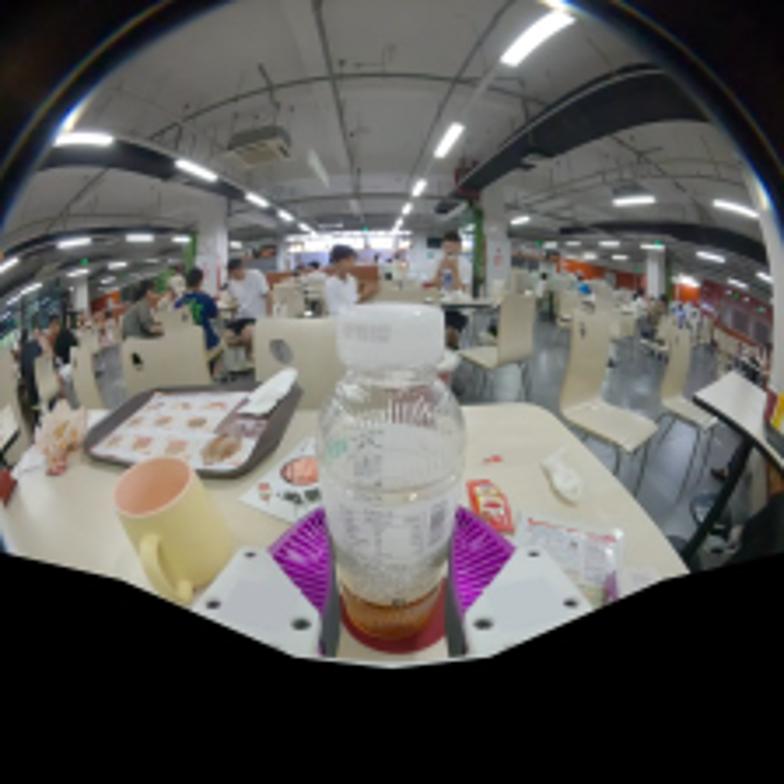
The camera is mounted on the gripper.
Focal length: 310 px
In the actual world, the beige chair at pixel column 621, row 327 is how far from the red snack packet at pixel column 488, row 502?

roughly 154.0 inches

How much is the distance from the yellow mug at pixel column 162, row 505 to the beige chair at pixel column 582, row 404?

About 59.5 inches.

